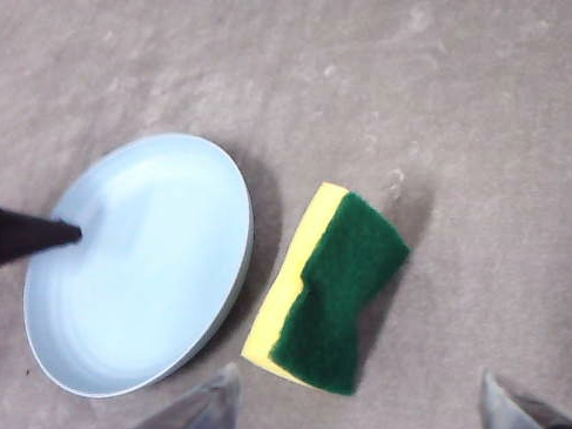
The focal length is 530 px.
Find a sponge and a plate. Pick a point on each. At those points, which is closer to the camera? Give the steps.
Sponge: at (344, 253), depth ≈ 28.2 cm
Plate: at (125, 302), depth ≈ 40.2 cm
Comparison: 28.2 < 40.2
Answer: sponge
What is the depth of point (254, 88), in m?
0.438
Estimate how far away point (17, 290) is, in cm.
47.0
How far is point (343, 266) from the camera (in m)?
0.284
